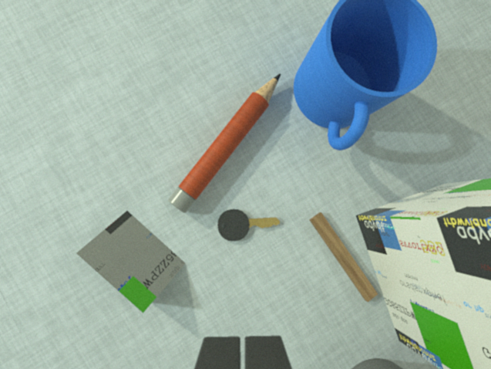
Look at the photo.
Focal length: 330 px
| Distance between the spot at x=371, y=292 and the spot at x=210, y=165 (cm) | 17.5 |
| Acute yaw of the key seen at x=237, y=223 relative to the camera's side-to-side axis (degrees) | 6 |
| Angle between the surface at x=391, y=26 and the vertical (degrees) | 1 |
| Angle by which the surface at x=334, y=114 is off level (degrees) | 89 |
